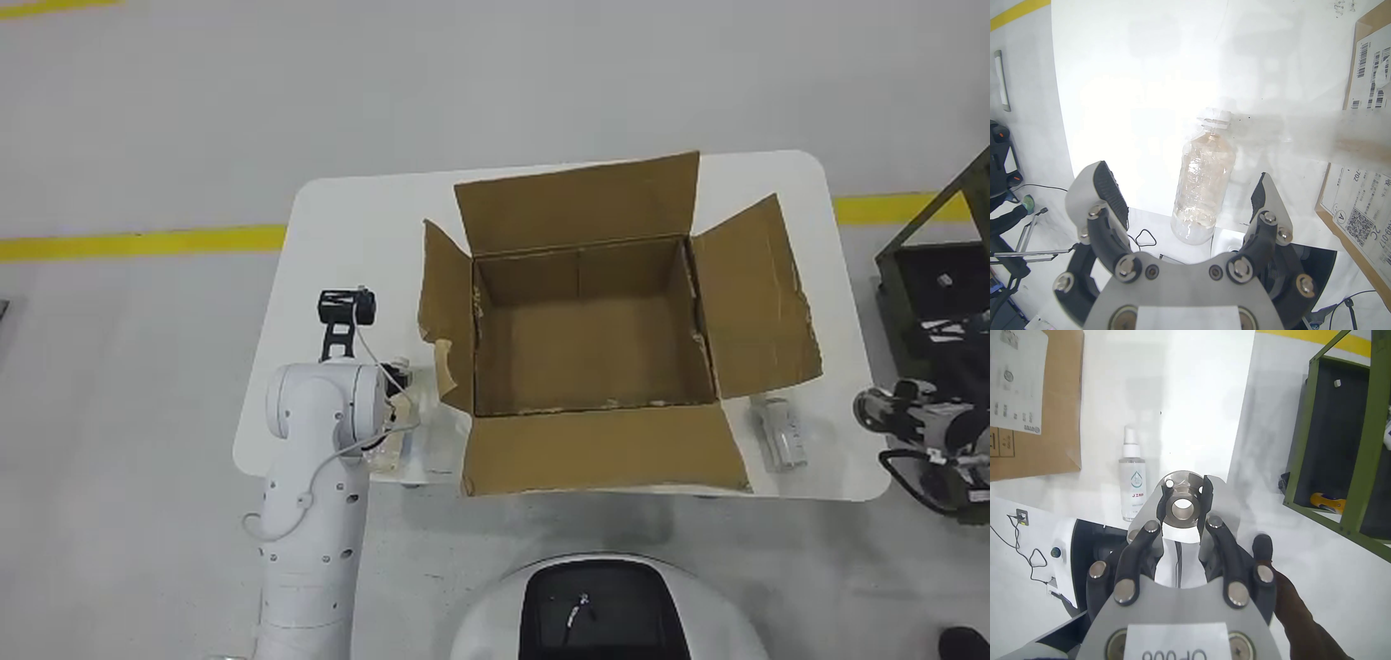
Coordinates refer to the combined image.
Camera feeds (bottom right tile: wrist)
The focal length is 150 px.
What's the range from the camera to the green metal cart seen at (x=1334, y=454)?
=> Around 25.1 inches
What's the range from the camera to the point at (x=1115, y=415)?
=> Around 9.5 inches
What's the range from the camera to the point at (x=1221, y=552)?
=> Around 2.9 inches
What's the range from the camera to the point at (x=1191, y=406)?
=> Around 8.6 inches
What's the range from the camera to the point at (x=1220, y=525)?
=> Around 3.3 inches
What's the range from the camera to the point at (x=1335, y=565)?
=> Around 32.6 inches
